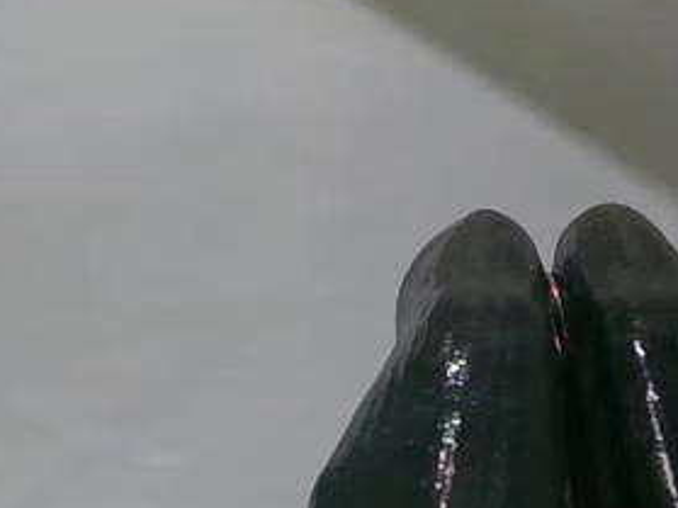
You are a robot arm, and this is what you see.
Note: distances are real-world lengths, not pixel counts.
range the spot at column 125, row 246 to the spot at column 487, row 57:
52.0 centimetres.
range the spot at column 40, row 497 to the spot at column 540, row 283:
22.1 centimetres.
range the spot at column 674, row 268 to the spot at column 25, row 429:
25.5 centimetres.
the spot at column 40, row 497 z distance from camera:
27.5 centimetres.
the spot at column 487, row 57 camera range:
84.9 centimetres.
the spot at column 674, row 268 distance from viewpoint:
8.0 centimetres.
